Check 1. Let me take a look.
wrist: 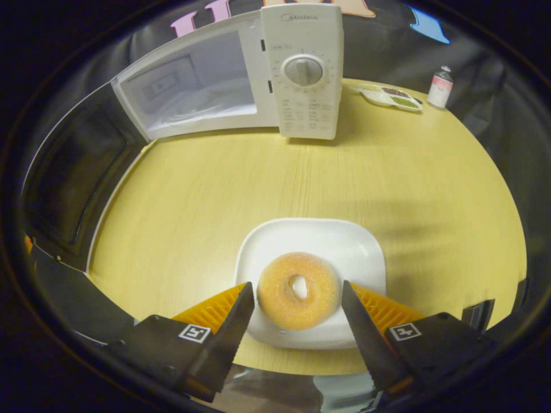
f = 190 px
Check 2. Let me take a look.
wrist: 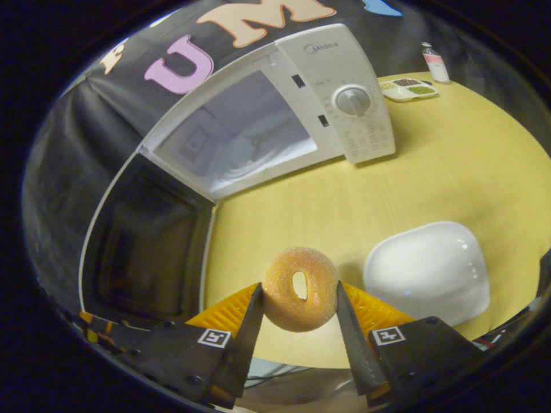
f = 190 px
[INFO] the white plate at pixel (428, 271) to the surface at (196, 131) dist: 57.3 centimetres
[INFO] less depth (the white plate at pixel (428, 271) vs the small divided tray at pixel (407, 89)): the white plate
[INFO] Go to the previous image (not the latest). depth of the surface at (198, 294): 17.2 centimetres
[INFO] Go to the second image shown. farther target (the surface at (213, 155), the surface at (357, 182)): the surface at (213, 155)
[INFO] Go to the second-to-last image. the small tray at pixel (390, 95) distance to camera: 31.7 centimetres
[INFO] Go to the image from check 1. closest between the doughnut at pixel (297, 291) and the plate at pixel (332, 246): the doughnut
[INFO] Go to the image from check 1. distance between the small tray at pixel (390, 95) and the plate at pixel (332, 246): 46.3 centimetres
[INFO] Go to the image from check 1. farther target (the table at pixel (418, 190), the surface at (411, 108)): the surface at (411, 108)
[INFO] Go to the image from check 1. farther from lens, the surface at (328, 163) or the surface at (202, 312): the surface at (328, 163)
